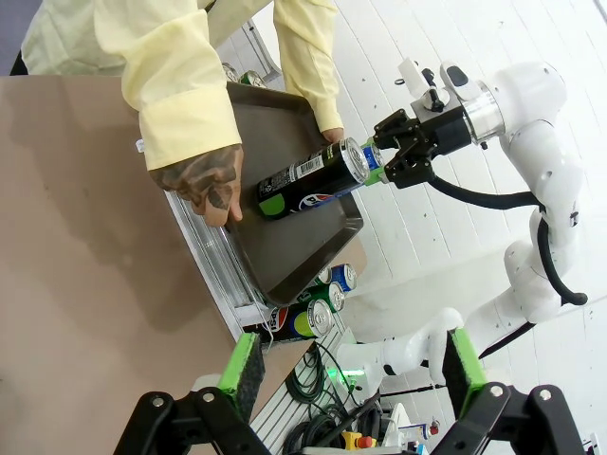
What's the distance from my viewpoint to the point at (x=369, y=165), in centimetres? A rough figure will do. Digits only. 48
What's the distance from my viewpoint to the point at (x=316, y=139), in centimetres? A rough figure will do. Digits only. 68
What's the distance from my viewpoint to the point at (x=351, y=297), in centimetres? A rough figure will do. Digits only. 223
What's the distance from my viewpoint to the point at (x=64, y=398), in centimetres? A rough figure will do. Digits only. 27
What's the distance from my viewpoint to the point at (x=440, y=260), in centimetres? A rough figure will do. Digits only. 189
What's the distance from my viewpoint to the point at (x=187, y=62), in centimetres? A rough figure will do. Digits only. 28
